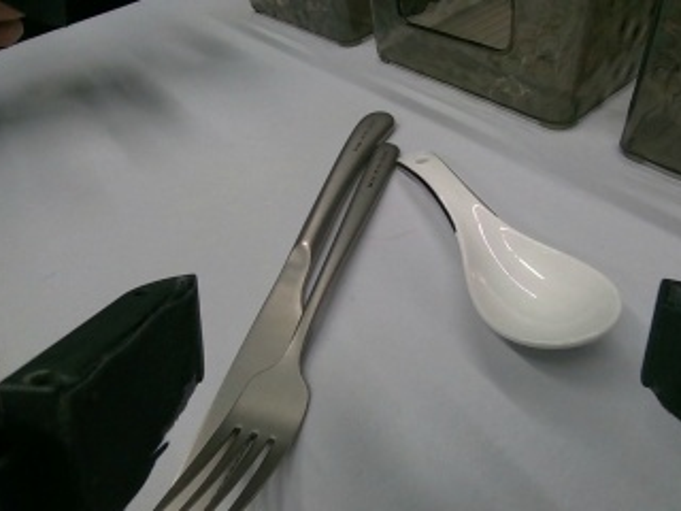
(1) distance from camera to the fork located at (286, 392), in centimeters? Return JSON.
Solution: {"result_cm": 15.7}
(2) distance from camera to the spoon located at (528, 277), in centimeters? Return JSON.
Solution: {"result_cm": 16.0}
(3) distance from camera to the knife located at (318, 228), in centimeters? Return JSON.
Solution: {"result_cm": 20.5}
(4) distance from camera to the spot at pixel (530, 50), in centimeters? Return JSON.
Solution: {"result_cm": 20.9}
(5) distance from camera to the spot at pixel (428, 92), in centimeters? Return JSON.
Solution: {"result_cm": 27.1}
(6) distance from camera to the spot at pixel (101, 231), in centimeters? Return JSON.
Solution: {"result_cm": 24.6}
